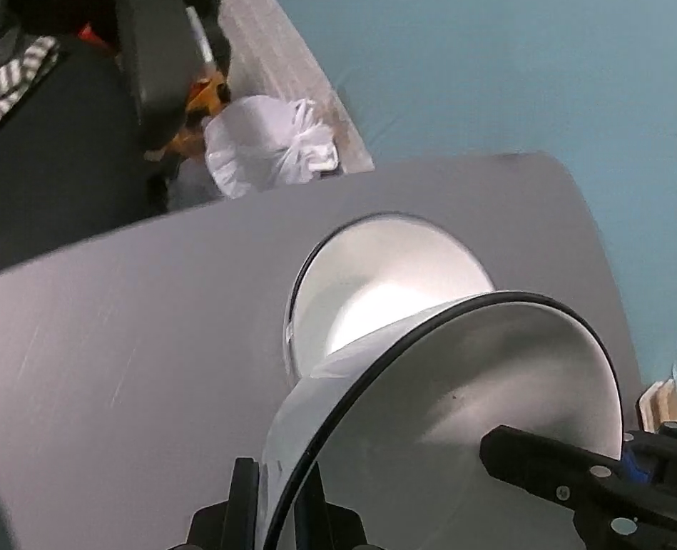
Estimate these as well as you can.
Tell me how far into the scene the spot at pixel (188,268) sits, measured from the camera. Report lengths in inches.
The range from the camera to the spot at pixel (188,268) is 8.4 in.

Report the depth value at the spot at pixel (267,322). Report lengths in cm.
Along the camera's viewing axis, the spot at pixel (267,322) is 22.1 cm out.

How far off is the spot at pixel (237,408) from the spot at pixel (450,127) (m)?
A straight line from the spot at pixel (450,127) to the spot at pixel (237,408) would be 0.398 m long.

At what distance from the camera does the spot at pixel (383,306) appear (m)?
The camera is separated from the spot at pixel (383,306) by 0.236 m.

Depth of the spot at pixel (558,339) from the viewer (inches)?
The distance from the camera to the spot at pixel (558,339) is 4.3 in.

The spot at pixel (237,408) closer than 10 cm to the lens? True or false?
false

